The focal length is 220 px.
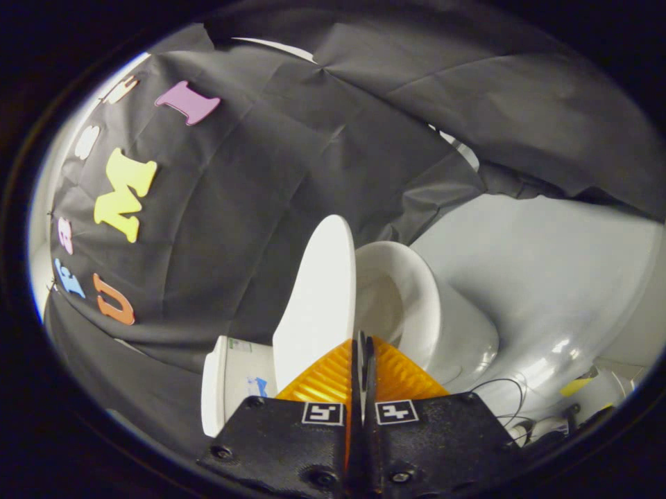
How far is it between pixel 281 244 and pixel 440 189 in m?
0.769

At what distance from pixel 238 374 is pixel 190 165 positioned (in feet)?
2.734

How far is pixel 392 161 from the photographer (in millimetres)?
840

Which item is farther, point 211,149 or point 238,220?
point 238,220

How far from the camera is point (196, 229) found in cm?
80.8

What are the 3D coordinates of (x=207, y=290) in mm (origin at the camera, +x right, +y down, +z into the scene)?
(-616, 217, 939)

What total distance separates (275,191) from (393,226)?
0.596 metres

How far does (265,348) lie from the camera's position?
579 mm

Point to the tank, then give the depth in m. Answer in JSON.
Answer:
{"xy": [233, 384], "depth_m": 0.392}

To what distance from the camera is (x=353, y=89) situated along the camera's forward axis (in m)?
0.611

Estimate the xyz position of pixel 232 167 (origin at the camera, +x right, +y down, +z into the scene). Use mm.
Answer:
(-405, -366, 761)

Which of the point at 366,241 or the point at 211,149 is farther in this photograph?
the point at 366,241

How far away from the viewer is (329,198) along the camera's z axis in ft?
3.093

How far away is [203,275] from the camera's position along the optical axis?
90.3cm

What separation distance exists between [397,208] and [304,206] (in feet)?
1.409

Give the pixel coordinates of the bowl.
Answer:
[409,304]

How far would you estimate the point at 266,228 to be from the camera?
92.3 centimetres

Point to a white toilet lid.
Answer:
[319,298]

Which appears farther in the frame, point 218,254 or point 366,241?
point 366,241

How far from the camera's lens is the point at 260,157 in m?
0.781

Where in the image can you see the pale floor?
(557, 278)
